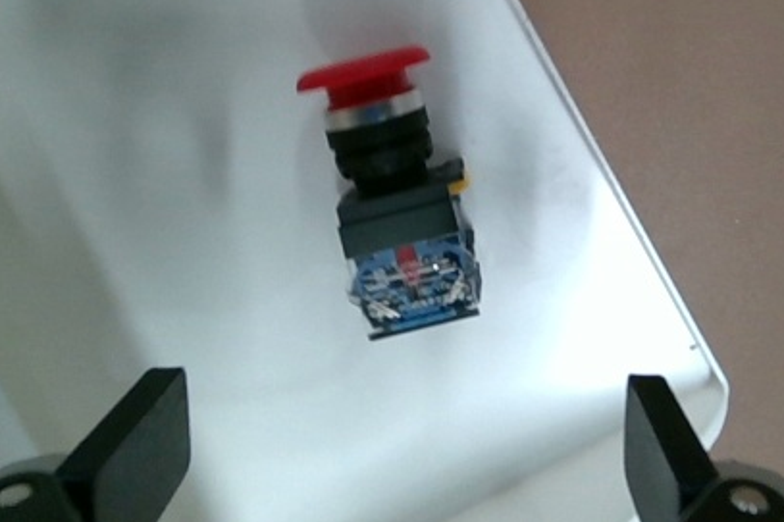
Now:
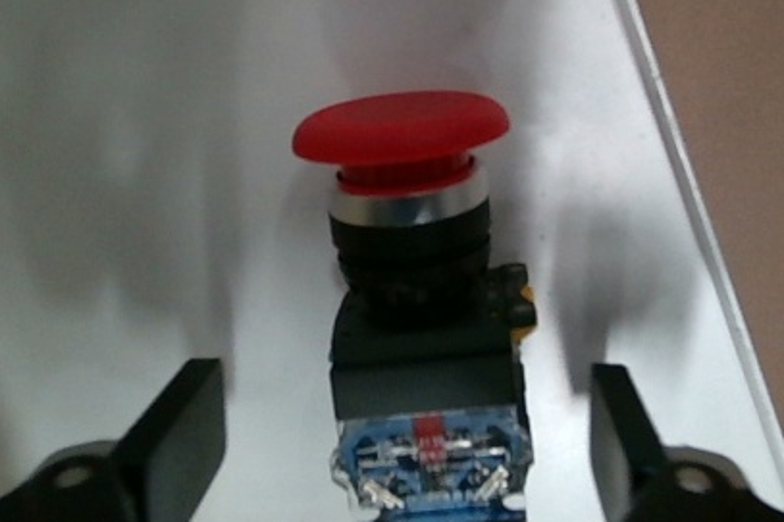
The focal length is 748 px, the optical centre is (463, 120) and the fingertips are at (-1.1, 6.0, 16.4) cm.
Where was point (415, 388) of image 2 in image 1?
[393, 231]
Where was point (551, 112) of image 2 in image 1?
[466, 63]
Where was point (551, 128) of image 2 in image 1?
[467, 72]
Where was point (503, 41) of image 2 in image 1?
[428, 17]
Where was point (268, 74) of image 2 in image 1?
[276, 58]
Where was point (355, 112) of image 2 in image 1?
[333, 64]
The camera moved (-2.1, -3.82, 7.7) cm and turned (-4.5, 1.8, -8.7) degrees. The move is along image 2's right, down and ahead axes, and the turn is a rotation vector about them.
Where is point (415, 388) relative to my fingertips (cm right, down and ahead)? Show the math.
Match in image 1: (393, 231)
Lens distortion: small
Without the rotation = (393, 231) rotated by (4.5, -1.8, 8.7) degrees = (358, 158)
Disparity in y = 158 - 388 = -230 px
Pixels from centre = 158 - 120 = 38 px
Depth = (focal length · move down - pixels from centre · move ahead) / disparity = (748 · (-3.82) - 38 · 7.7) / (-230) = (-2857.36 - 292.6) / (-230) = -3149.96 / (-230) = 13.7 cm
Right of the camera = (x - centre x) · depth / focal length = (415 - 463) · 13.7 / 748 = -0.9 cm
Down from the camera = (y - centre y) · depth / focal length = (388 - 120) · 13.7 / 748 = 4.9 cm
Offset = (right, down, depth) - fingertips = (-0.9, 4.9, 13.7) - (-1.1, 6.0, 16.4) = (0.2, -1.1, -2.7) cm
Between the fingers? maybe
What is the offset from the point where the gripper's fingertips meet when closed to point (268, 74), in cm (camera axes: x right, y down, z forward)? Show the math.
Match in image 1: (276, 58)
Lens distortion: small
Without the rotation = (276, 58) rotated by (4.5, -1.8, 8.7) degrees = (265, -32)
Disparity in y = -32 - 74 = -106 px
Pixels from centre = -32 - 120 = -152 px
Depth = (focal length · move down - pixels from centre · move ahead) / disparity = (748 · (-3.82) - (-152) · 7.7) / (-106) = (-2857.36 - (-1170.4)) / (-106) = -1686.96 / (-106) = 15.9 cm
Right of the camera = (x - centre x) · depth / focal length = (268 - 463) · 15.9 / 748 = -4.1 cm
Down from the camera = (y - centre y) · depth / focal length = (74 - 120) · 15.9 / 748 = -1.0 cm
Offset = (right, down, depth) - fingertips = (-4.1, -1.0, 15.9) - (-1.1, 6.0, 16.4) = (-3.0, -7.0, -0.5) cm
Between the fingers? no
